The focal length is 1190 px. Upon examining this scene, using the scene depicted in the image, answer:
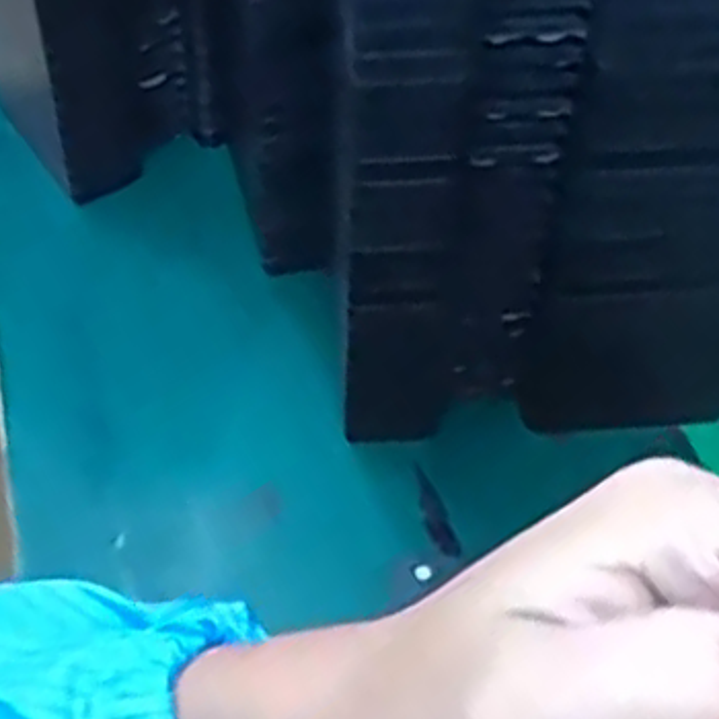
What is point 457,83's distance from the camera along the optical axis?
16.47 inches

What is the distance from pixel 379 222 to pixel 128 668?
22.8 cm

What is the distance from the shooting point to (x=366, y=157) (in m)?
0.43

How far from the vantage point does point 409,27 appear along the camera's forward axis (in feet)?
1.29

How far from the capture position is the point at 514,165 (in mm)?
471

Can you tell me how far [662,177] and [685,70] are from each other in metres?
0.05

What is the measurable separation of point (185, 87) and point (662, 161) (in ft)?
1.07

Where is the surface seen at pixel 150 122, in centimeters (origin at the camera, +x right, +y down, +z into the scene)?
(-12.2, -13.9, 67.8)

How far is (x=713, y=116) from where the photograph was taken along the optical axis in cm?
42.3

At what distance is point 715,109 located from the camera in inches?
16.55

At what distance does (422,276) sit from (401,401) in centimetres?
10.0

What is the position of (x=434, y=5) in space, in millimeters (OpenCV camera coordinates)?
(25, -119, 389)

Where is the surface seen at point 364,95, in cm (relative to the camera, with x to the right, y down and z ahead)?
(0.2, -9.2, 40.8)

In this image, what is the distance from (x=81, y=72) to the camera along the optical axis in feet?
2.11

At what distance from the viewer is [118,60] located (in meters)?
0.66

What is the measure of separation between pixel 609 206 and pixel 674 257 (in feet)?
0.14

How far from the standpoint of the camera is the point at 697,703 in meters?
0.19
